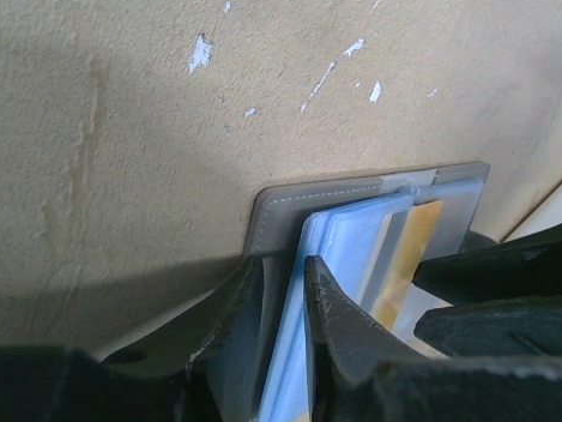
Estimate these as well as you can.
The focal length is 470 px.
Which is the more distant of the surface at [204, 323] and the surface at [336, 126]?
Answer:
surface at [336, 126]
Which is the more distant of the surface at [515, 384] and the surface at [490, 23]?
Answer:
surface at [490, 23]
Which is the more distant of the surface at [449, 337] and the surface at [40, 342]?
Answer:
surface at [449, 337]
Judge whether the surface at [213, 16] lies more than 5 centimeters away from the camera. True or false?
Answer:
True.
